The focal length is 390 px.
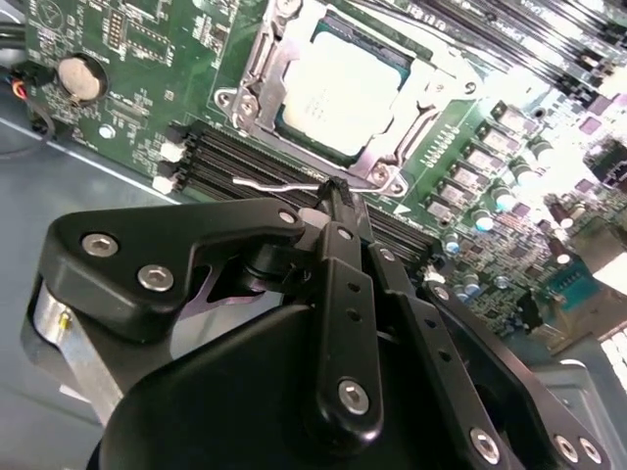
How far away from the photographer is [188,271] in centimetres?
7.9

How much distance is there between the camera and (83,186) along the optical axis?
0.644 feet

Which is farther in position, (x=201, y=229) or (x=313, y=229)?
(x=313, y=229)

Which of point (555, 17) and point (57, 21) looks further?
point (57, 21)

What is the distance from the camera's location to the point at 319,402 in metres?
0.06

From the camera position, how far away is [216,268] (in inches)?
3.95

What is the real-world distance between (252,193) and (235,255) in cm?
11.0

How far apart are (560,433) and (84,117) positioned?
0.23 meters

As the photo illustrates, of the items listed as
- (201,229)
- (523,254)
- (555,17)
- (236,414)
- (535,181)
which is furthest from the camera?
(523,254)

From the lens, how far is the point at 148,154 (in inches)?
8.24

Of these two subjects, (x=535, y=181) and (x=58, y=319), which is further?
(x=535, y=181)

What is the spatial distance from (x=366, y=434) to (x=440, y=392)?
2.1 centimetres

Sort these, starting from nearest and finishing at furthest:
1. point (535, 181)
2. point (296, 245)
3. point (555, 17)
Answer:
1. point (296, 245)
2. point (555, 17)
3. point (535, 181)

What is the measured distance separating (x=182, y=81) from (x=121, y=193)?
6.8 cm

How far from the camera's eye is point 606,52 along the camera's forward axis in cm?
14.2

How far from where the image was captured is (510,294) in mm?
226

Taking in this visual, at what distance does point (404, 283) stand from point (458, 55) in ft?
0.33

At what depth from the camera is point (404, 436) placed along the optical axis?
0.07 meters

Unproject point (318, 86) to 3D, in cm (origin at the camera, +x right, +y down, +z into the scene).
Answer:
(0.3, -6.2, 16.6)

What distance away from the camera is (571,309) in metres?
0.21

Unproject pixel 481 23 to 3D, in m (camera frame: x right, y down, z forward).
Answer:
(0.065, -0.080, 0.148)

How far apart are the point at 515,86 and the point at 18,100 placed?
25.5 cm

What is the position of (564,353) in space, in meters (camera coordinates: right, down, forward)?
(0.132, 0.064, 0.201)
